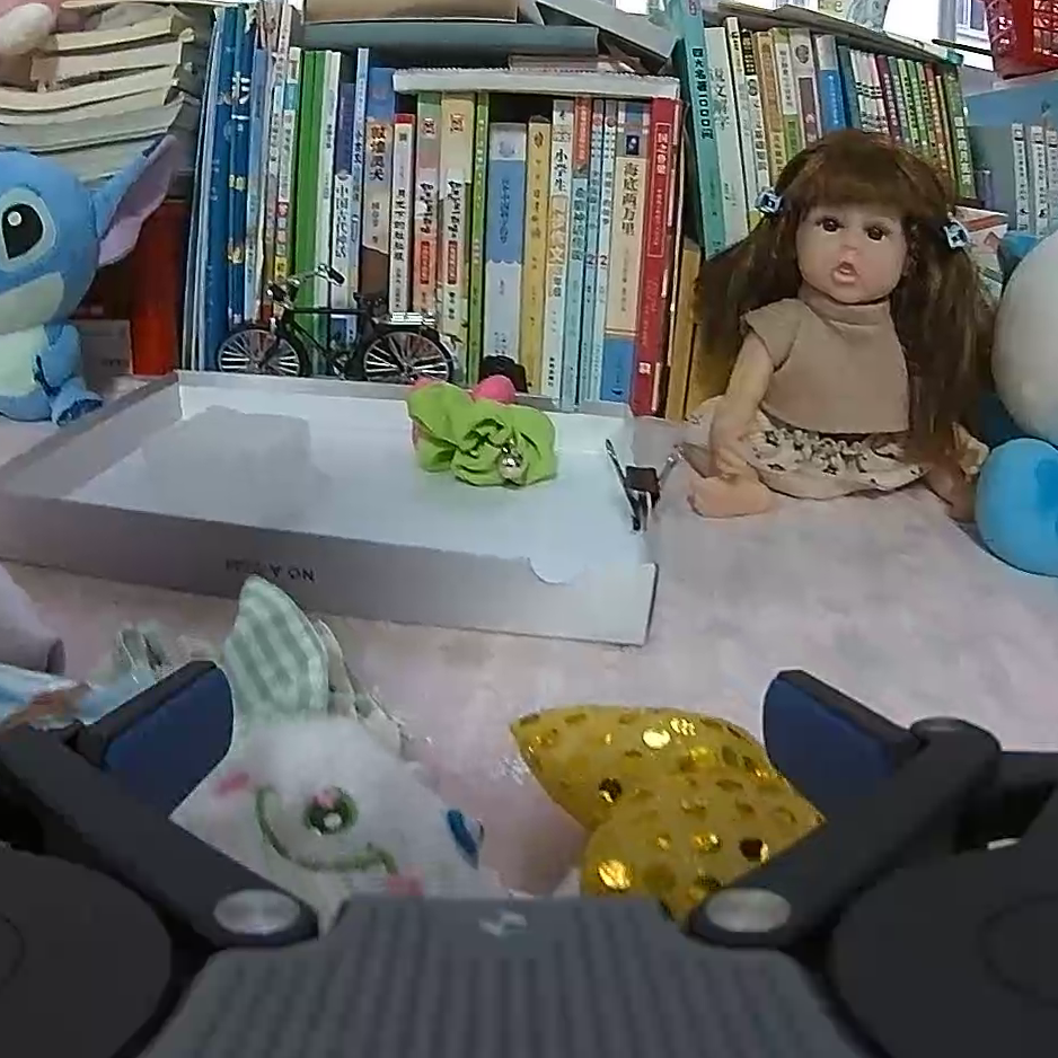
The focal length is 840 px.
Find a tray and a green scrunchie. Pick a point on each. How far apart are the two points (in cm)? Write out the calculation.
Tray: pixel (205, 479), depth ≈ 44.2 cm
Green scrunchie: pixel (461, 434), depth ≈ 43.2 cm
Offset in the image plane ≈ 14.4 cm
Depth offset = 44.2 − 43.2 = 1.0 cm
Distance = √(offset in the image plane² + depth offset²) = √(14.4² + 1.0²) = 14.4 cm
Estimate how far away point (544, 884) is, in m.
0.20
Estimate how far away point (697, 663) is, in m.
0.31
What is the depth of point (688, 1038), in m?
0.05
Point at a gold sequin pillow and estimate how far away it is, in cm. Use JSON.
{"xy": [681, 801], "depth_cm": 15.9}
